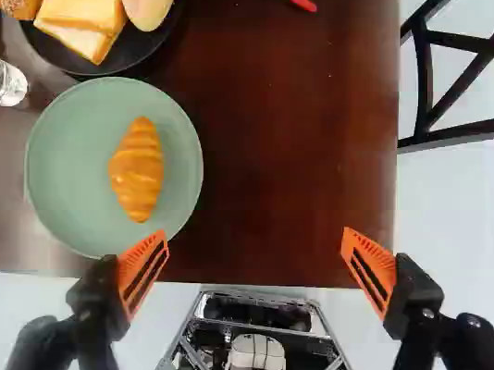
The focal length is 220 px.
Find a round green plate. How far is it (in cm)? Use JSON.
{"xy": [64, 166], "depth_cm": 31.1}
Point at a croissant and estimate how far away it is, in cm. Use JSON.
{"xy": [137, 168], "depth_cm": 27.8}
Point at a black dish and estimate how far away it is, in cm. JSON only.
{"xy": [141, 43], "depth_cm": 31.4}
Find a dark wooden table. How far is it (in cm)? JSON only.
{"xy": [290, 142], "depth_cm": 32.0}
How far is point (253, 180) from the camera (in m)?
0.322
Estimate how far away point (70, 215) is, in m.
0.314
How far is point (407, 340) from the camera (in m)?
0.092
